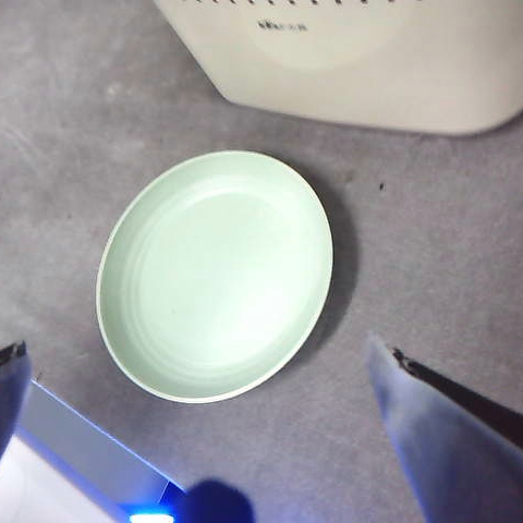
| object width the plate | 197 mm |
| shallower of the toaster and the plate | the toaster |
